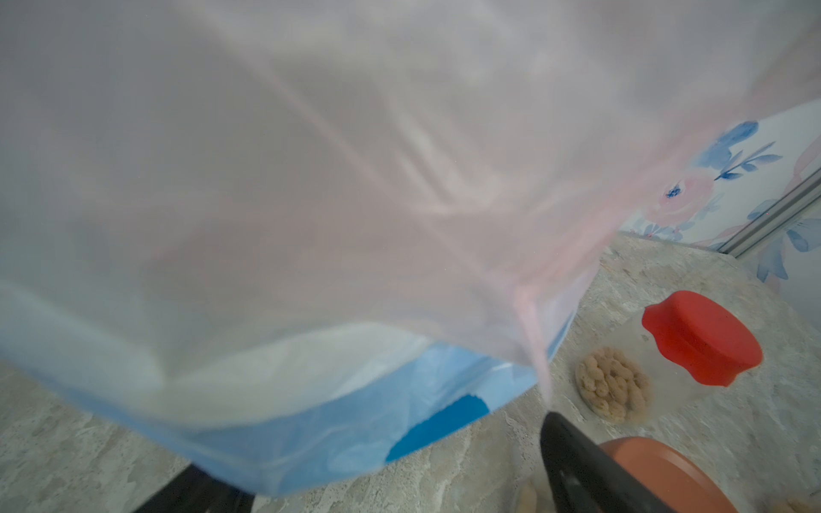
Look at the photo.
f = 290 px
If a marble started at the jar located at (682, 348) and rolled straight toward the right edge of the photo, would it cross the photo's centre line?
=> No
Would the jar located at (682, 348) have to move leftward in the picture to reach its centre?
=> Yes
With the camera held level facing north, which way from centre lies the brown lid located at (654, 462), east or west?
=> East
